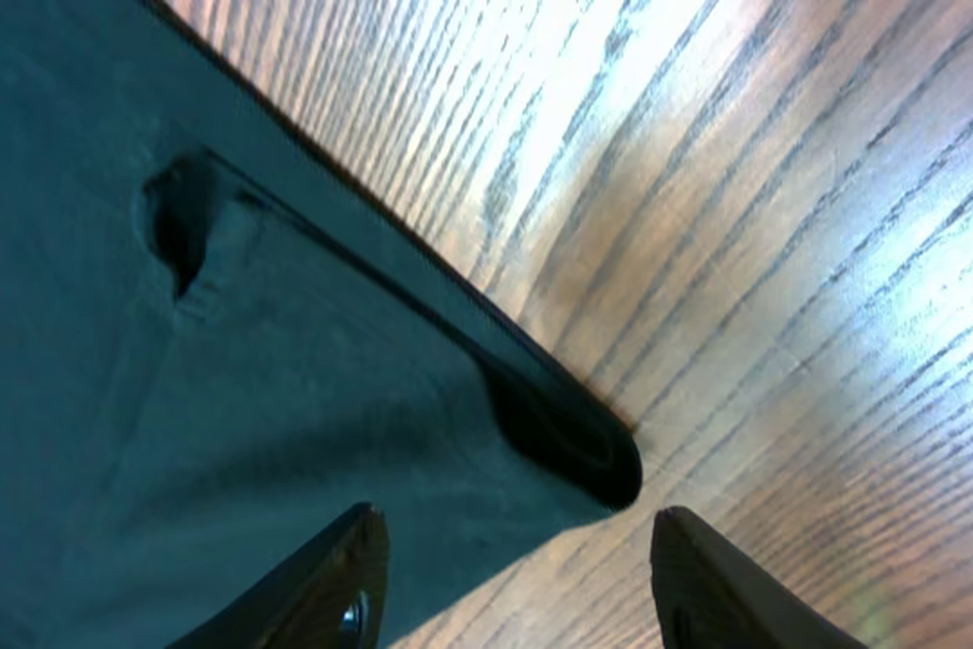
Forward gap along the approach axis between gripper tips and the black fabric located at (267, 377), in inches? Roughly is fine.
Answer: 3 inches.
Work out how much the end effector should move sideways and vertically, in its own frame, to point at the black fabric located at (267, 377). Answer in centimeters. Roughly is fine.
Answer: Left 8 centimeters; down 2 centimeters.
